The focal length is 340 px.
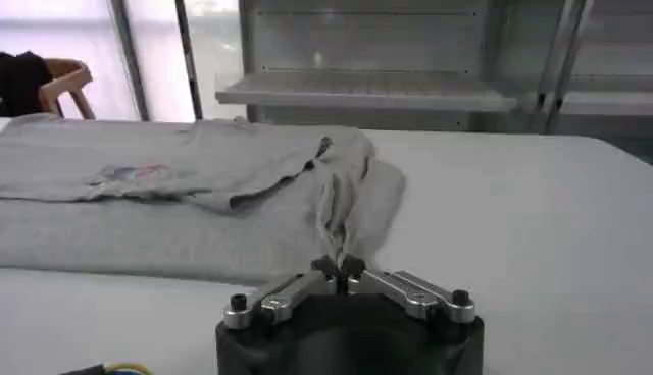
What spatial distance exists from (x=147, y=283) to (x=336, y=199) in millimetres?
161

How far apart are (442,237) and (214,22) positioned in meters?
1.387

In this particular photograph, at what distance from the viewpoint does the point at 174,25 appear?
157.2 centimetres

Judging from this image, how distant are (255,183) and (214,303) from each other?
0.513 ft

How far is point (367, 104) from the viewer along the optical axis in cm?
101.2

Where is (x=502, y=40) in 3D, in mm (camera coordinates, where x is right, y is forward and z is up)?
(611, 1190, 547)

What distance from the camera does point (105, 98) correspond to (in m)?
1.811

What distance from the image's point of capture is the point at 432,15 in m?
1.216

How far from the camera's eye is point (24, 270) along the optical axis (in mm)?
233

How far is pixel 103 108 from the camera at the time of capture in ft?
6.044

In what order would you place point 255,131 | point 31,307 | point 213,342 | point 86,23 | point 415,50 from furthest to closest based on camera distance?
1. point 86,23
2. point 415,50
3. point 255,131
4. point 31,307
5. point 213,342

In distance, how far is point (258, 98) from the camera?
1042 millimetres

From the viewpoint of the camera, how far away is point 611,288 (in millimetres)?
214

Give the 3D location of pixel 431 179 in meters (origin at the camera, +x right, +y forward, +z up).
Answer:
(0.106, 0.358, 0.015)

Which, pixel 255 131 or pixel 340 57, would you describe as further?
pixel 340 57

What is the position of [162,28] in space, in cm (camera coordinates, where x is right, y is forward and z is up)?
(-79.6, 158.8, 78.8)

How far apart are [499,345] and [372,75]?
1179mm

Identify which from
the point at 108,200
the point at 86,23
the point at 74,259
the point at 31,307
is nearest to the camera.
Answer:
the point at 31,307

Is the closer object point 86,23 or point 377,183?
point 377,183

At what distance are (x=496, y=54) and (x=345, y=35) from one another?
55.7 cm

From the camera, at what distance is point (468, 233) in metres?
0.268

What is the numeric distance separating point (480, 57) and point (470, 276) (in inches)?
49.70

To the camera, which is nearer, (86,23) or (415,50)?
(415,50)
